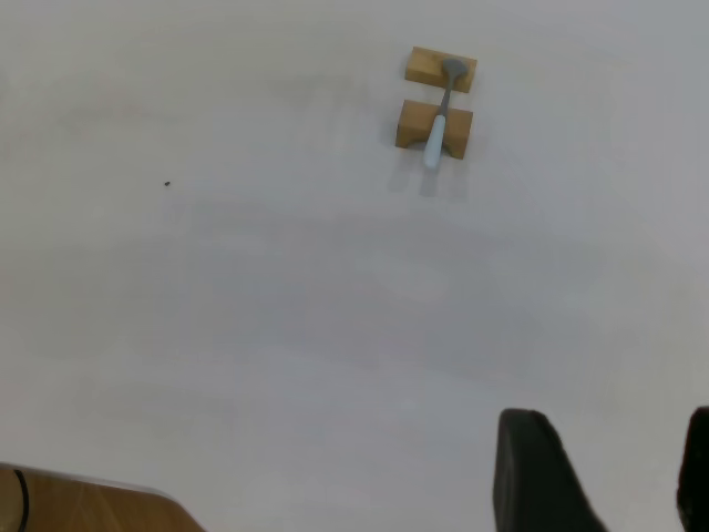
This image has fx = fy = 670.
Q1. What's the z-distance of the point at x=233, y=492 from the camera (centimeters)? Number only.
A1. 44.5

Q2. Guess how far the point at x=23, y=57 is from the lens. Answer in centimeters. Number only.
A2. 62.2

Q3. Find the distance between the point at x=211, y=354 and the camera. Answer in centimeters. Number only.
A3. 49.1

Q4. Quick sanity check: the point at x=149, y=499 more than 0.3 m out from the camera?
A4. Yes

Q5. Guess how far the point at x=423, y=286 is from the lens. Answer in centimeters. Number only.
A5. 52.3

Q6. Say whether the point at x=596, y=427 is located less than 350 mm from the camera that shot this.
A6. No

